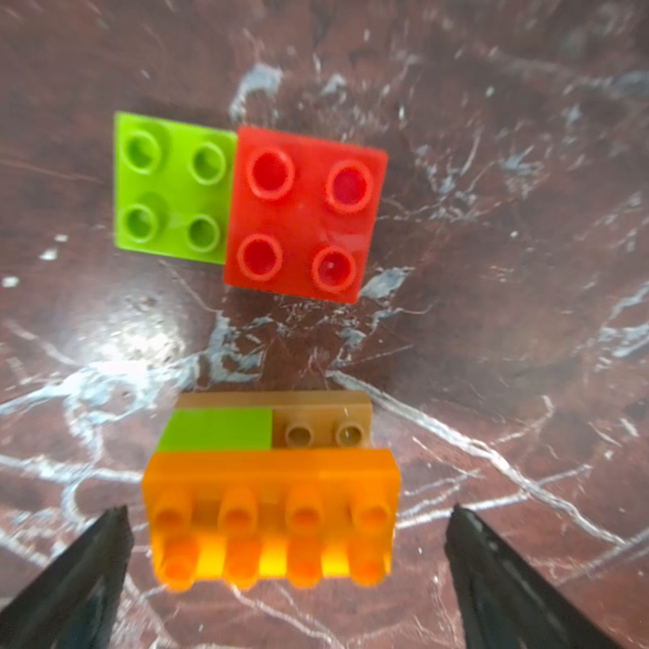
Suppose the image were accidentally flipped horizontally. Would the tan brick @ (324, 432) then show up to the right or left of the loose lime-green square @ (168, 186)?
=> left
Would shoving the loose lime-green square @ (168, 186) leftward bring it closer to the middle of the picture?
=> no
